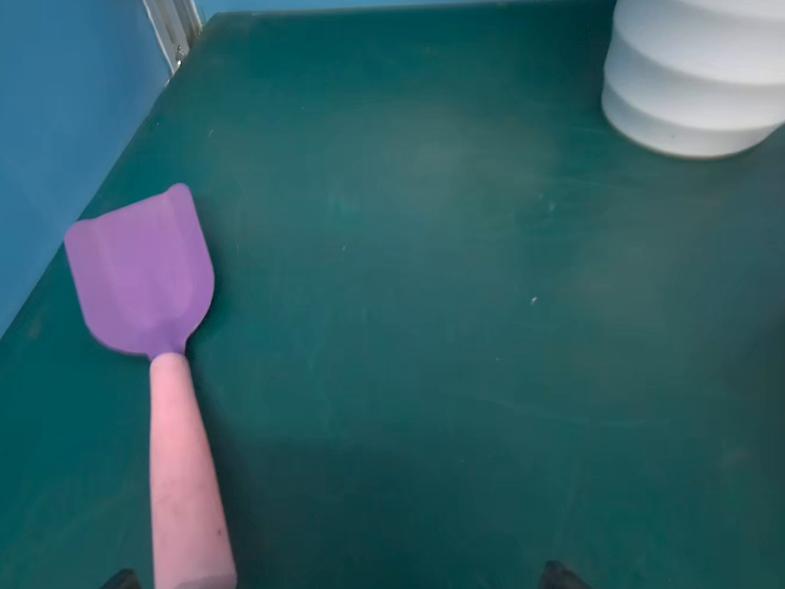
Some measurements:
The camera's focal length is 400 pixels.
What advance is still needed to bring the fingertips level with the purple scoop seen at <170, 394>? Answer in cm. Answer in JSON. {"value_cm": 8.1}
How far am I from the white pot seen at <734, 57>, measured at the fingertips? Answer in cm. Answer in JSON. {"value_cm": 25.8}
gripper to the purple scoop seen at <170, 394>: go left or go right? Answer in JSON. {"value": "left"}
